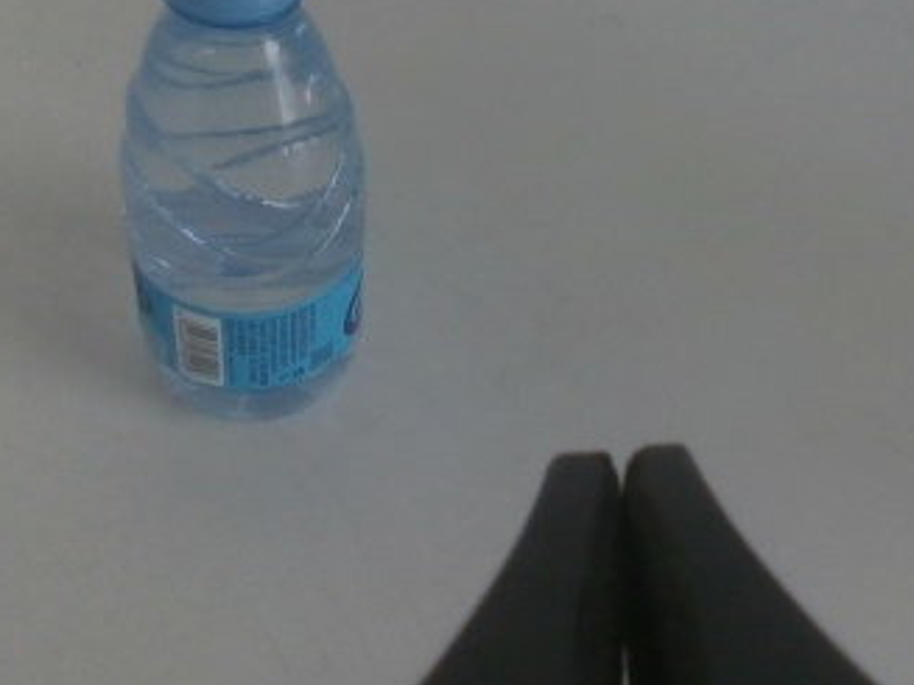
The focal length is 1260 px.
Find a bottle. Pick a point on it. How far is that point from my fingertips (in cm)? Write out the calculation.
Where the fingertips would meet: at (647, 527), depth ≈ 11.9 cm
Bottle: at (238, 160), depth ≈ 31.6 cm
Ahead = object depth - fingertip depth = 31.6 - 11.9 = 19.7 cm
Right of the fingertips ≈ -9.6 cm
Down from the fingertips ≈ -4.4 cm
Straight-line distance = √(ahead² + right² + down²) = √(19.7² + (-9.6)² + (-4.4)²) = 22.4 cm
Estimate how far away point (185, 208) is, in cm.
32.3
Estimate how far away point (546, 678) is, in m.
0.078
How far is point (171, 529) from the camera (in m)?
0.358
